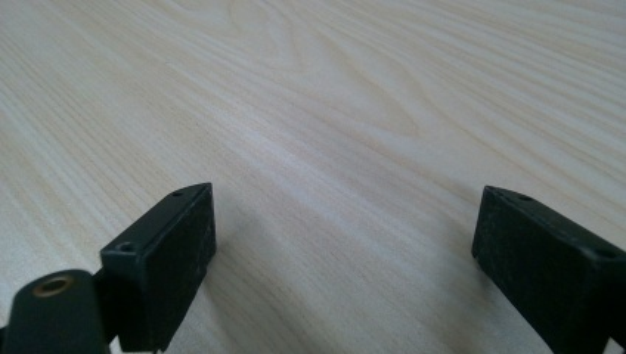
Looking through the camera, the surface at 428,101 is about 5.2 in away.
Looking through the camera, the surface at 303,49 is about 5.8 in away.
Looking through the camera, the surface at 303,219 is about 4.2 in away.
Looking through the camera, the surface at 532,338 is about 3.5 in away.
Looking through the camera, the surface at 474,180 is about 4.5 in away.
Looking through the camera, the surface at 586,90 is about 5.3 in away.
